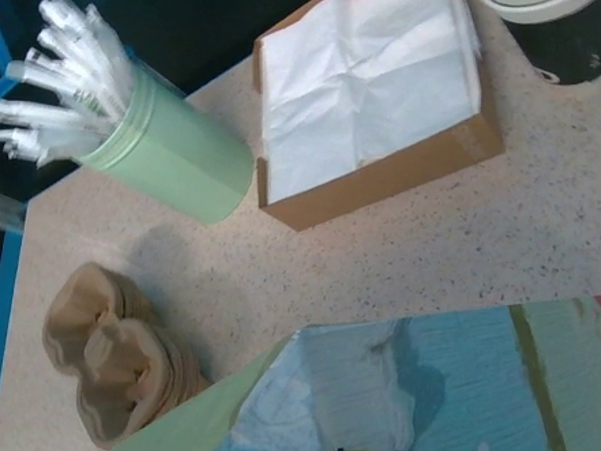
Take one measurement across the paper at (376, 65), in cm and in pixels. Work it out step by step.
True size ~ 21.0 cm
Opposite edges: (264, 116), (471, 23)
Apparent size = sqrt((471 - 264)**2 + (116 - 23)**2) = 227 px
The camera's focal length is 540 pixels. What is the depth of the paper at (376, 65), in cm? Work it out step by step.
Depth = focal length * true size / apparent size = 540 * 21.0 / 227 = 50.0 cm
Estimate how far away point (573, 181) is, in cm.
38.2
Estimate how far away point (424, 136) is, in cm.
40.8
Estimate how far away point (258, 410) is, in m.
0.076
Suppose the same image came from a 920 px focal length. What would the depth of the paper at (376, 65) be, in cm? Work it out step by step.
Depth = focal length * true size / apparent size = 920 * 21.0 / 227 = 85.1 cm
